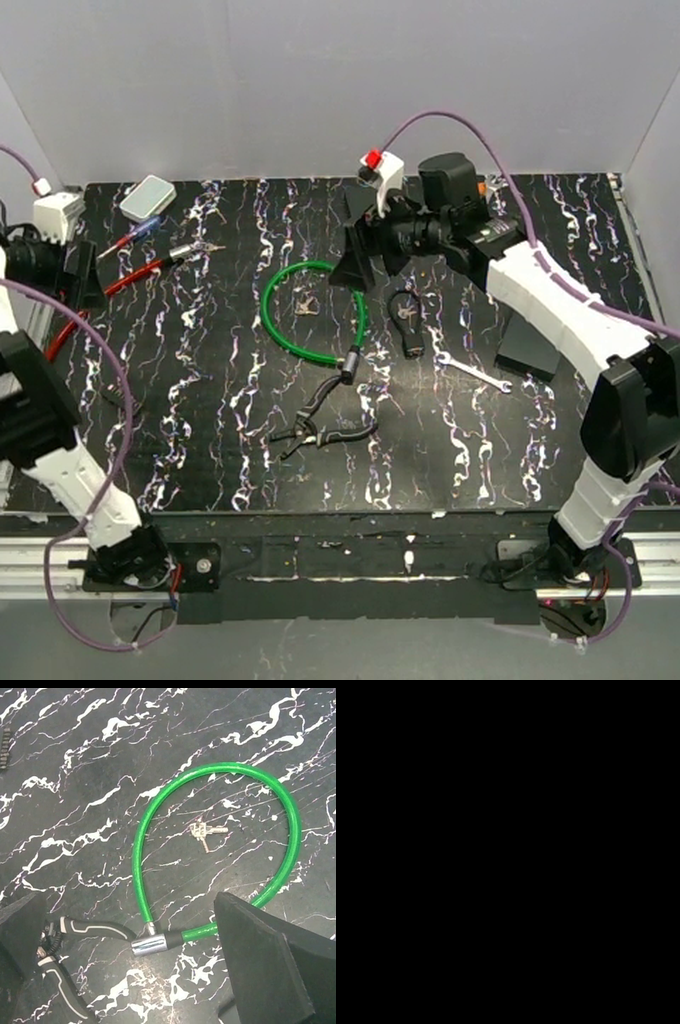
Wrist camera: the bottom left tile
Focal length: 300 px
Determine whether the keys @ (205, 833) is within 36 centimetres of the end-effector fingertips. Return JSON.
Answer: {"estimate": true}
